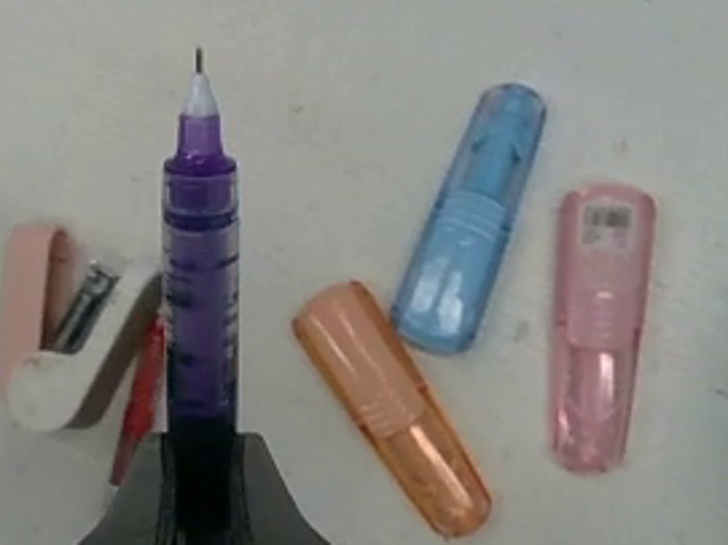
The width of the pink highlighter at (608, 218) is 2.5 cm.
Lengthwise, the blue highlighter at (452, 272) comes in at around 8.6 cm.
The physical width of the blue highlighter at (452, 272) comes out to 2.5 cm.
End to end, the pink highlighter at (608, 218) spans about 8.5 cm.
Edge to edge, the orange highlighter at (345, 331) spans 2.4 cm.
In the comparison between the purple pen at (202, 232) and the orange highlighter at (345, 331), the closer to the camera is the purple pen.
